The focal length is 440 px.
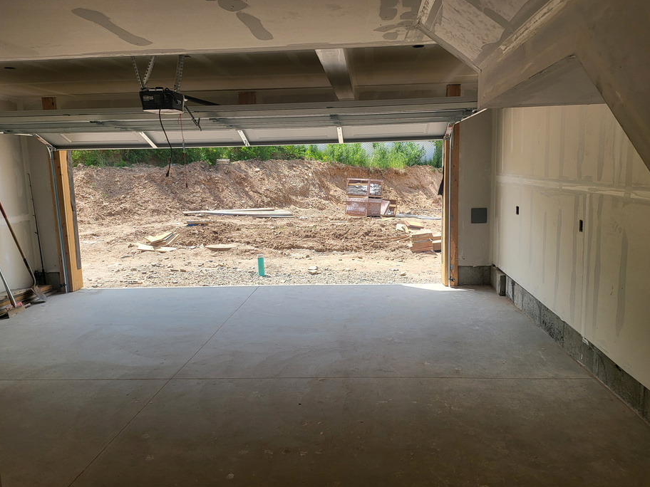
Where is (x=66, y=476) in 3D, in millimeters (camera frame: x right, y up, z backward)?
(-1468, -1327, -2572)

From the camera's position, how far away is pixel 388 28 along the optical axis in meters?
2.30

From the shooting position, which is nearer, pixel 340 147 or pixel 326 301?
pixel 326 301

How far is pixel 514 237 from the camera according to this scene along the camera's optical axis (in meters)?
5.37

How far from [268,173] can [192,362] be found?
1640cm

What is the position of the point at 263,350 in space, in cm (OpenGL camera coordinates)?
(-59, -103, -428)

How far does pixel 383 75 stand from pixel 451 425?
3.88 meters

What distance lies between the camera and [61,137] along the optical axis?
652 cm

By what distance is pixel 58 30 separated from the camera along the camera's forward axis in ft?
7.24

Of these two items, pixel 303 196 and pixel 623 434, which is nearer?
pixel 623 434

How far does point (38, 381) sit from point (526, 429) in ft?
12.7

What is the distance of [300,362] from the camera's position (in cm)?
396

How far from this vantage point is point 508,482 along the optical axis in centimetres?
234

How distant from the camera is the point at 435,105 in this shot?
463 centimetres

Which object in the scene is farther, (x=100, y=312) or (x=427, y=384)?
(x=100, y=312)

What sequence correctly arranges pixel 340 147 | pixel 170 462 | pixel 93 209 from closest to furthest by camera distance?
pixel 170 462 < pixel 93 209 < pixel 340 147

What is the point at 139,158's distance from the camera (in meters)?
20.7

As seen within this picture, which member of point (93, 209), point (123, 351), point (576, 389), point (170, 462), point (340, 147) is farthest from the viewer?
point (340, 147)

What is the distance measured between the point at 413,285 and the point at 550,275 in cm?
250

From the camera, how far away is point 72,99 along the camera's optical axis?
6.10 m

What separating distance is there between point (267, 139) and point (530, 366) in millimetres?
4568

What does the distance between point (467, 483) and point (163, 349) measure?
317cm

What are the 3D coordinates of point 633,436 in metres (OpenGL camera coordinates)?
(1.90, -1.19, -2.68)
